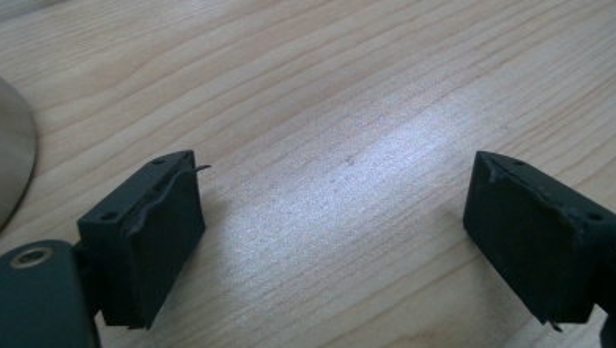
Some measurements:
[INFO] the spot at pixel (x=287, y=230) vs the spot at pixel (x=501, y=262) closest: spot at pixel (x=501, y=262)
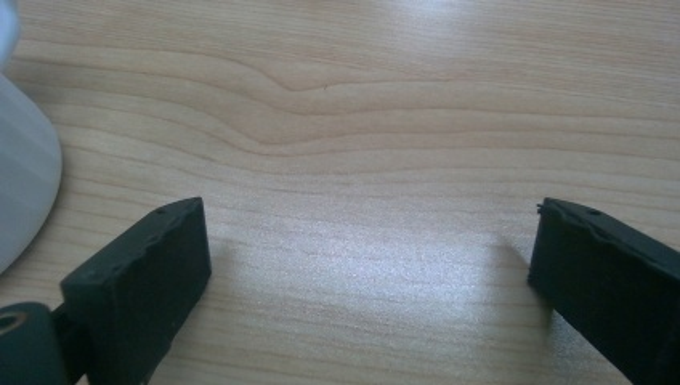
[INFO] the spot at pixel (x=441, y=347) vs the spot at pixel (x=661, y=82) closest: spot at pixel (x=441, y=347)
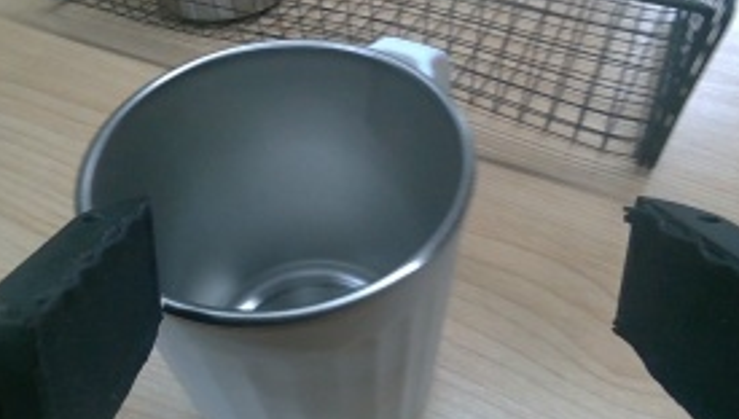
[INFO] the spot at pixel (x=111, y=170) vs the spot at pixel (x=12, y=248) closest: spot at pixel (x=111, y=170)
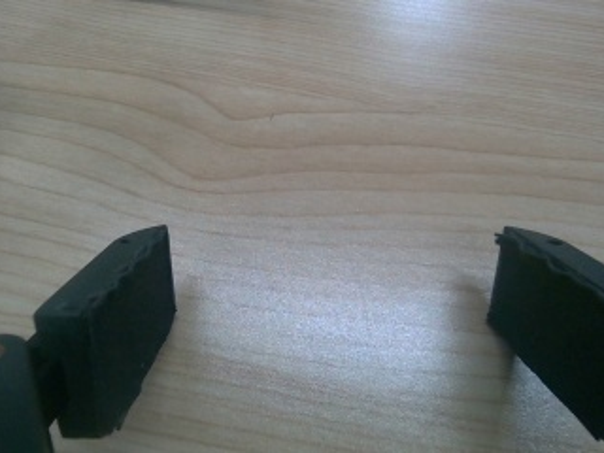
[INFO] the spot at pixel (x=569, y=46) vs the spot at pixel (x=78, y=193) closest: spot at pixel (x=78, y=193)
